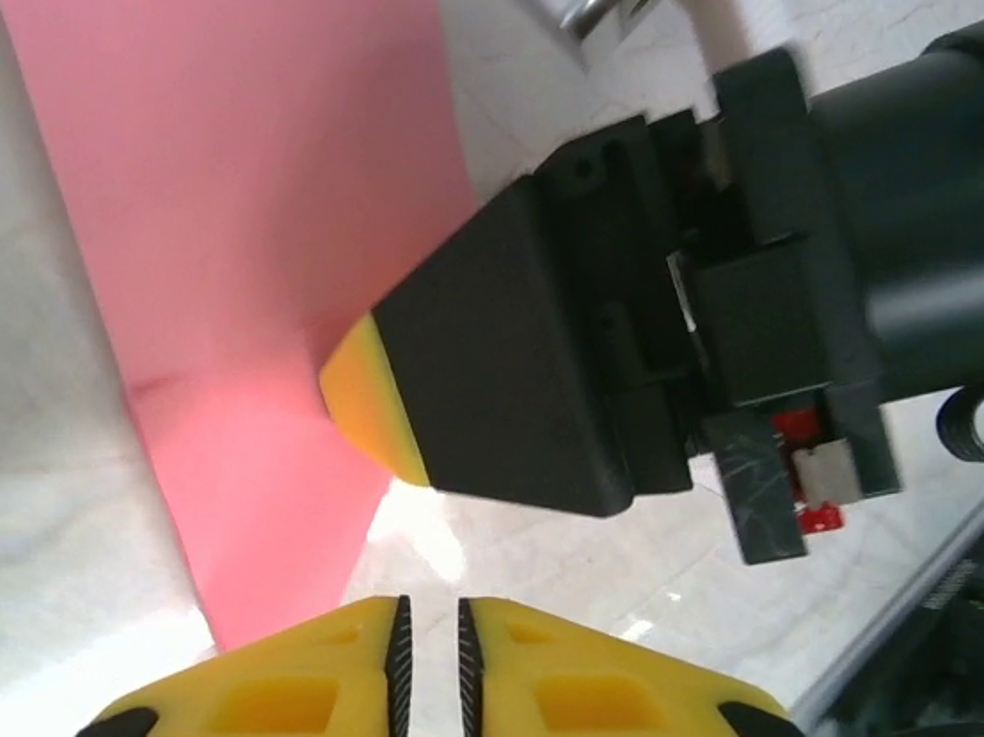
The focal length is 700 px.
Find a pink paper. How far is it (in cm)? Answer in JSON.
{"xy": [238, 95], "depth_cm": 14.9}
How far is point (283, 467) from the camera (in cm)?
16.1
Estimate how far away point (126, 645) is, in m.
0.15
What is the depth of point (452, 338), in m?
0.12
